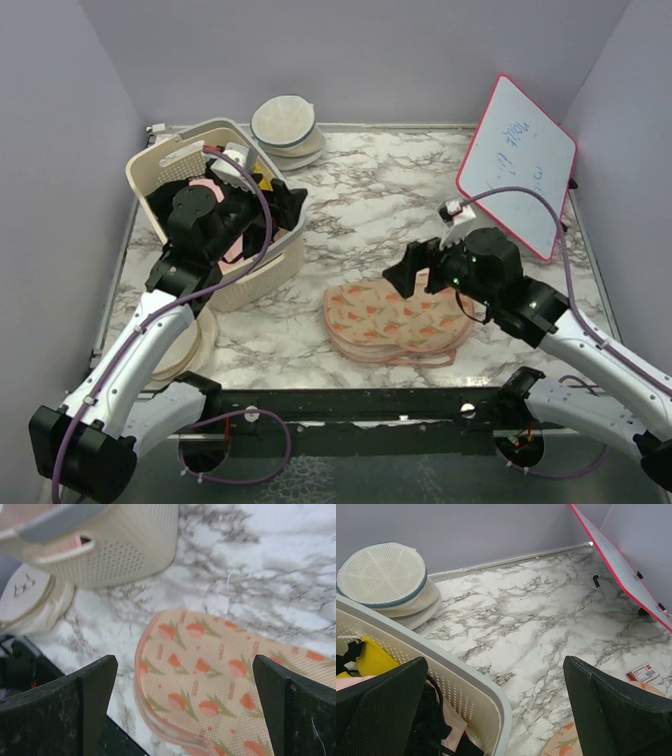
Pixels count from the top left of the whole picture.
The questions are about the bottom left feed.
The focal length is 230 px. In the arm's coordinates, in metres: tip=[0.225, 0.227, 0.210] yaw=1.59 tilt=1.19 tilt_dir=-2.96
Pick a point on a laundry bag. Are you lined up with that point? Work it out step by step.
Laundry bag: pixel (205, 683)
Going straight down, the gripper lands at: (235, 679)
Offset right in the picture ≈ -0.042 m
Offset up in the picture ≈ -0.003 m
Picture right, in the arm's axes = (cos(yaw), sin(yaw)) = (cos(1.59), sin(1.59)) = (-0.019, 1.000)
Picture up, in the arm's axes = (-sin(yaw), cos(yaw)) = (-1.000, -0.019)
Move = offset right · picture right + offset up · picture up = -0.042 · (-0.019, 1.000) + (-0.003) · (-1.000, -0.019) = (0.004, -0.042) m
Target = tip + move = (0.225, 0.227) + (0.004, -0.042) = (0.229, 0.185) m
Distance to move = √(0.004² + (-0.042)²) = 0.042 m
Lined up (within 0.02 m)? 0.042 ≥ 0.02, so no
